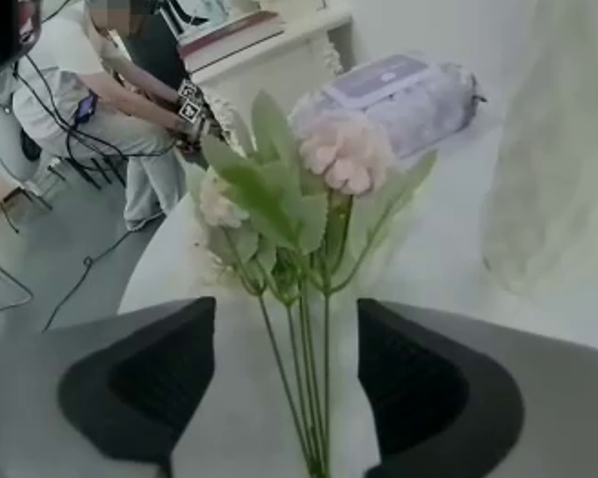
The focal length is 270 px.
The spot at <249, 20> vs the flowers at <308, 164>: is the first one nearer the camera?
nope

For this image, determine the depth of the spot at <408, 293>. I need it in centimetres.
17.3 centimetres

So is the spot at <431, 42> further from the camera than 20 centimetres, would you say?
yep

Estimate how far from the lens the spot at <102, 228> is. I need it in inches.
70.1 inches

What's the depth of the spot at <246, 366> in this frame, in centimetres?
17.3 centimetres

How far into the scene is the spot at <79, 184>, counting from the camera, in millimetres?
2305 millimetres

